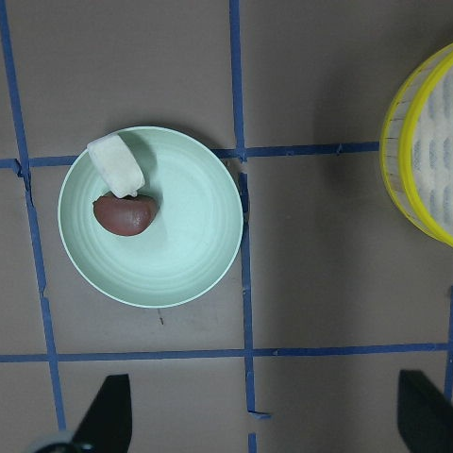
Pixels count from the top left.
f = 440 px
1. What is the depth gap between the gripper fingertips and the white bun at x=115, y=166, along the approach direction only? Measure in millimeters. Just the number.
289
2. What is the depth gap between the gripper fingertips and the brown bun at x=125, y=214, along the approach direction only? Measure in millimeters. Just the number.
297
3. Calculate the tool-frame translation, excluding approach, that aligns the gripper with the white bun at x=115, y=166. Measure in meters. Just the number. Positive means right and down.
-0.126, -0.087
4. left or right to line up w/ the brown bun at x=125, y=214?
left
